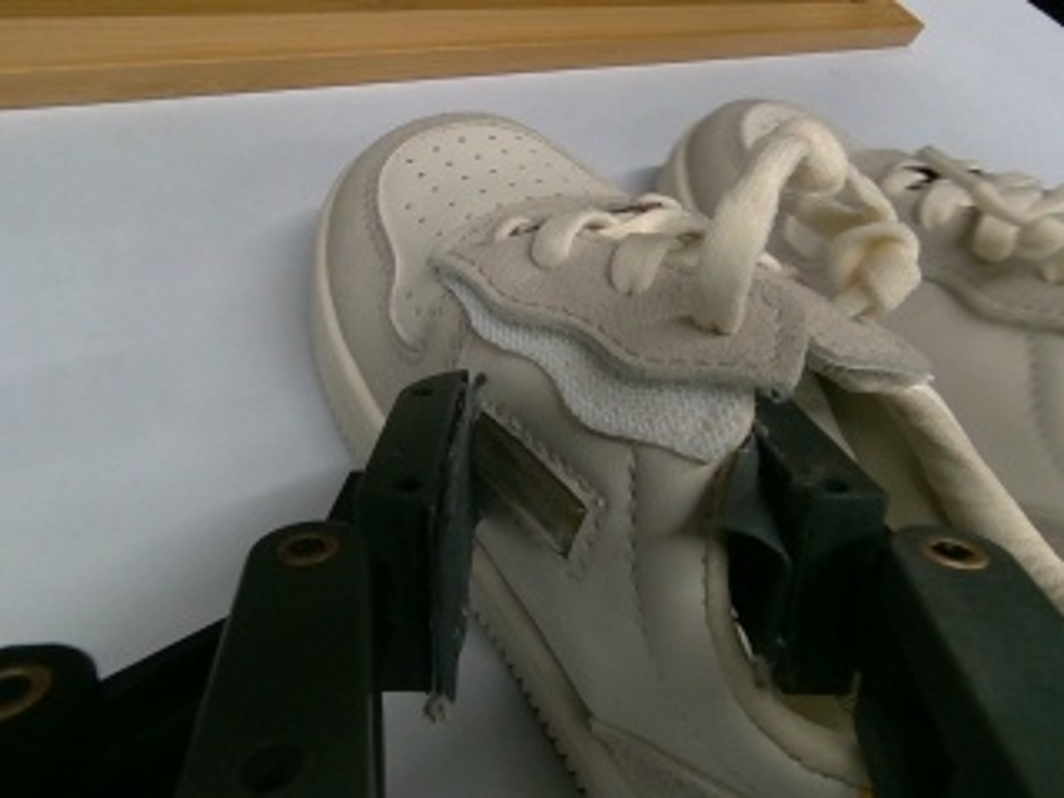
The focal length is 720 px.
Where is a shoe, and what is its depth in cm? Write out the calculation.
Position in the image: (507, 274)
Opposite edges: (498, 641), (870, 324)
Size in pixels = sqrt((870 - 498)^2 + (641 - 324)^2) = 489 px
Real size ≈ 6.8 cm
Distance = focal length * real size / size in pixels = 720 * 6.8 / 489 = 10.0 cm
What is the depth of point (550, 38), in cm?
23.2
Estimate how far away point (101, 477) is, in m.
0.126
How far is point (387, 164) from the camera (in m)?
0.128
